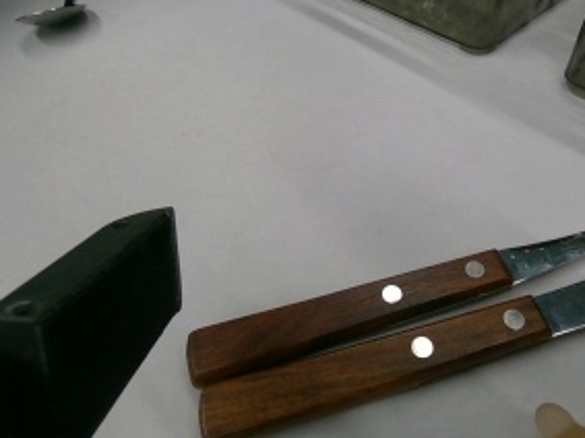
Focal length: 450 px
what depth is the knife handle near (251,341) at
4.9 in.
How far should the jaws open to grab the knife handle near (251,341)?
0.5 in.
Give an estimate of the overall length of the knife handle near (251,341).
3.7 in.
